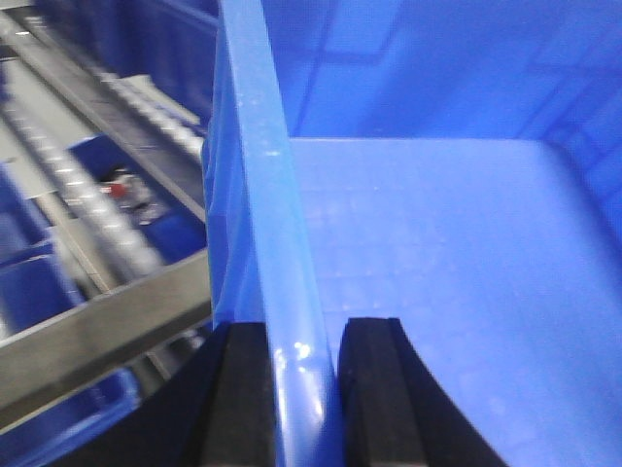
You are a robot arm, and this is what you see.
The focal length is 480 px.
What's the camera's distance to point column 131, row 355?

~42.7 centimetres

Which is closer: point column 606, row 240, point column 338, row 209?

point column 338, row 209

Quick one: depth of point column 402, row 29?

~30.4 centimetres

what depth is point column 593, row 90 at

~37.8 centimetres

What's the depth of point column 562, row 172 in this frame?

~40.9 centimetres

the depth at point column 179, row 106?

~68.8 centimetres

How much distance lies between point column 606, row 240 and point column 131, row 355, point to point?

~40.8 centimetres

